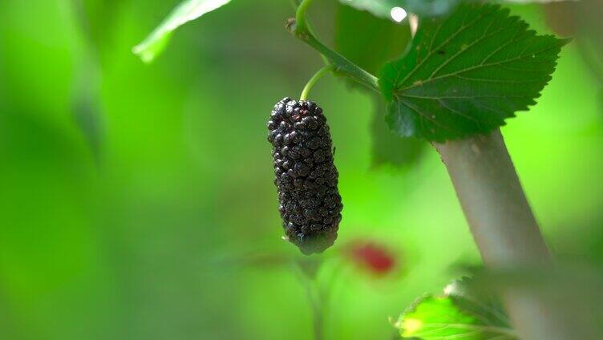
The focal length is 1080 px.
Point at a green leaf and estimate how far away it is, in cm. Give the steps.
Position in the image: (467, 73)
Endpoints: (389, 107), (567, 41)
Span in the image = √((567 − 389)² + (107 − 41)²) = 190 px
Physical span ≈ 3.5 cm
Distance from the camera = focal length × physical span / span in the image = 1080 × 3.5 / 190 = 19.9 cm
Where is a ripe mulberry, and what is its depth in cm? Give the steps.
Position in the image: (305, 175)
Endpoints: (292, 99), (317, 252)
Span in the image = √((317 − 292)² + (252 − 99)²) = 155 px
Physical span ≈ 2.9 cm
Distance from the camera = focal length × physical span / span in the image = 1080 × 2.9 / 155 = 20.2 cm
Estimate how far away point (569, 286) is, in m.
0.138
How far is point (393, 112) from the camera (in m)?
0.205
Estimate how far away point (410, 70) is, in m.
0.201
